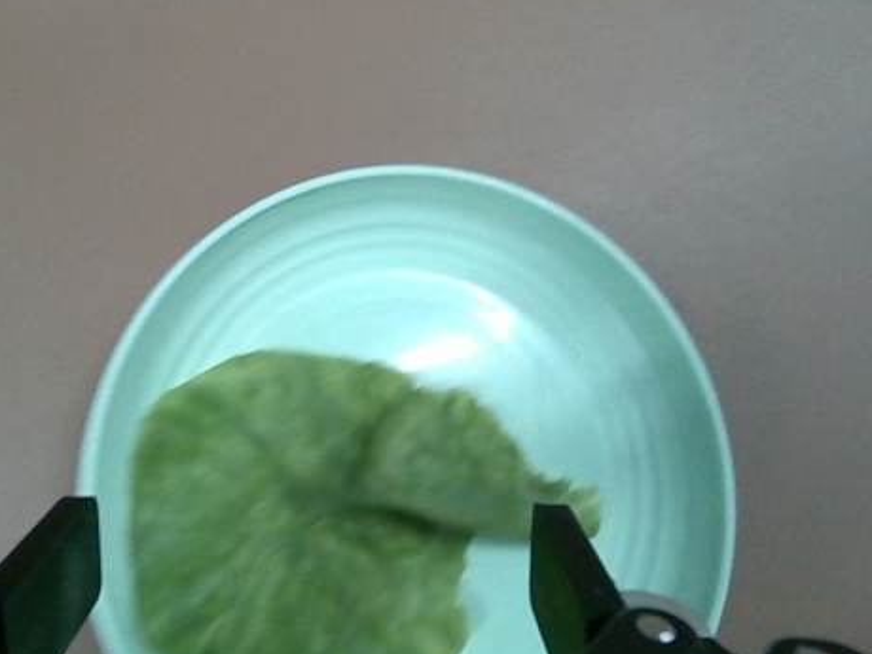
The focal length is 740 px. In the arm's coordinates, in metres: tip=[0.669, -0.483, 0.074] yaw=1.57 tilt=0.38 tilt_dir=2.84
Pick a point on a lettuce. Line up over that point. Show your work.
Lettuce: pixel (317, 548)
Spot straight below the gripper: (305, 518)
Offset right in the picture ≈ 0.004 m
Offset up in the picture ≈ -0.009 m
Picture right, in the arm's axes = (cos(yaw), sin(yaw)) = (cos(1.57), sin(1.57)) = (0.001, 1.000)
Picture up, in the arm's axes = (-sin(yaw), cos(yaw)) = (-1.000, 0.001)
Move = offset right × picture right + offset up × picture up = 0.004 × (0.001, 1.000) + (-0.009) × (-1.000, 0.001) = (0.009, 0.004) m
Target = tip + move = (0.669, -0.483) + (0.009, 0.004) = (0.678, -0.479) m
Length of the move = √(0.009² + 0.004²) = 0.010 m
Lined up already (within 0.02 m)? 0.010 < 0.02, so yes
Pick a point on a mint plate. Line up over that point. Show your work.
Mint plate: pixel (605, 311)
Spot straight below the gripper: (305, 518)
Offset right in the picture ≈ 0.101 m
Offset up in the picture ≈ 0.064 m
Picture right, in the arm's axes = (cos(yaw), sin(yaw)) = (cos(1.57), sin(1.57)) = (0.001, 1.000)
Picture up, in the arm's axes = (-sin(yaw), cos(yaw)) = (-1.000, 0.001)
Move = offset right × picture right + offset up × picture up = 0.101 × (0.001, 1.000) + 0.064 × (-1.000, 0.001) = (-0.064, 0.101) m
Target = tip + move = (0.669, -0.483) + (-0.064, 0.101) = (0.605, -0.382) m
Length of the move = √((-0.064)² + 0.101²) = 0.120 m
Lined up already (within 0.02 m)? 0.120 ≥ 0.02, so no
